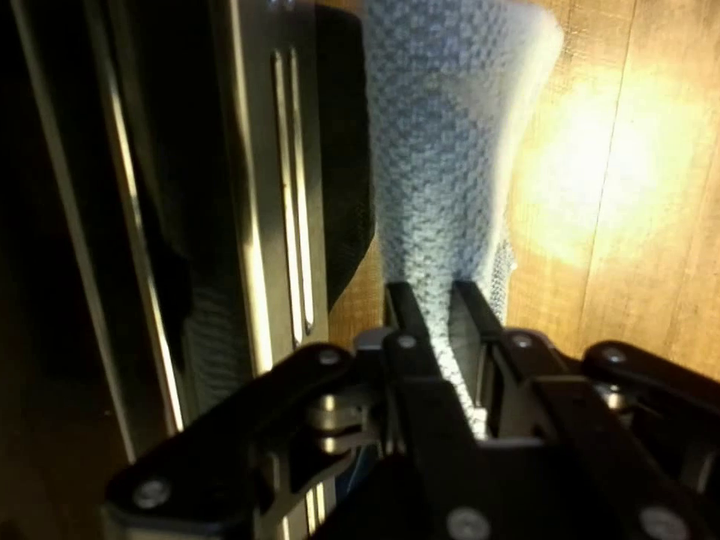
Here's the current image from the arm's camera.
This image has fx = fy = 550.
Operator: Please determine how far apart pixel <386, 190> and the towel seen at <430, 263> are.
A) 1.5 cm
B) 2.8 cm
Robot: B) 2.8 cm
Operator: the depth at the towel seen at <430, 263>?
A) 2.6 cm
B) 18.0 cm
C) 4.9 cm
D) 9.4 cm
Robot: B) 18.0 cm
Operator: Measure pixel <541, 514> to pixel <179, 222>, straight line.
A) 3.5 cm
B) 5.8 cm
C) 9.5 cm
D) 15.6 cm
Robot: C) 9.5 cm
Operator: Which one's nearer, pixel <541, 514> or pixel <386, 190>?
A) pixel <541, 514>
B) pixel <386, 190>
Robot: A) pixel <541, 514>
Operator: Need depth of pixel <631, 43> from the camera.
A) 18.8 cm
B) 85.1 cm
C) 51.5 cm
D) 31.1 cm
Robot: B) 85.1 cm
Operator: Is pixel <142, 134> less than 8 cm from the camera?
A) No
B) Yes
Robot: A) No
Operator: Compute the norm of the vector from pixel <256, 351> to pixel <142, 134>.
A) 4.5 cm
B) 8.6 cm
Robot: B) 8.6 cm
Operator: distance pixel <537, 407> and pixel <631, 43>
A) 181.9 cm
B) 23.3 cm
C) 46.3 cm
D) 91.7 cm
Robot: D) 91.7 cm
